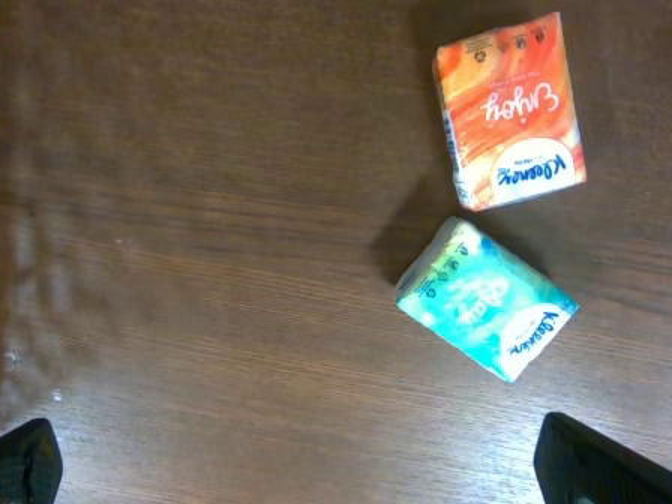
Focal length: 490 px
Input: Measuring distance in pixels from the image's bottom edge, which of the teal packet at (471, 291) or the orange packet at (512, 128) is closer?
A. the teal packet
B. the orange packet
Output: A
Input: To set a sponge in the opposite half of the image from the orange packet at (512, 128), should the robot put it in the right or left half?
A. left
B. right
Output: A
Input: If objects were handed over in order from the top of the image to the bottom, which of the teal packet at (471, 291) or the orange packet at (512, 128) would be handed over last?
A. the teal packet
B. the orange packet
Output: A
